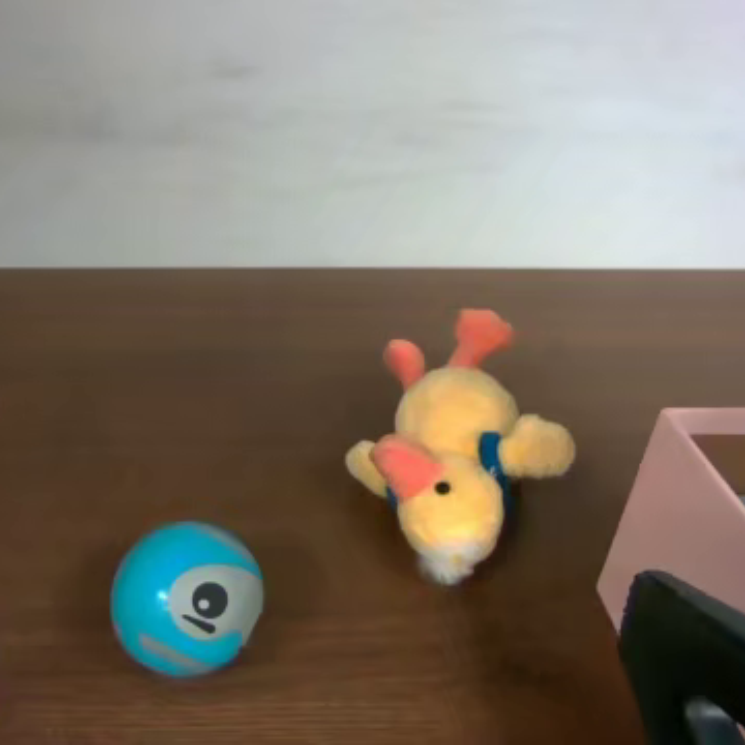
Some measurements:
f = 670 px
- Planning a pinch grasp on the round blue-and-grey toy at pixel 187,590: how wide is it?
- 2.2 inches
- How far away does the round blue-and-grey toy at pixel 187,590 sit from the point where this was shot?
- 9.6 inches
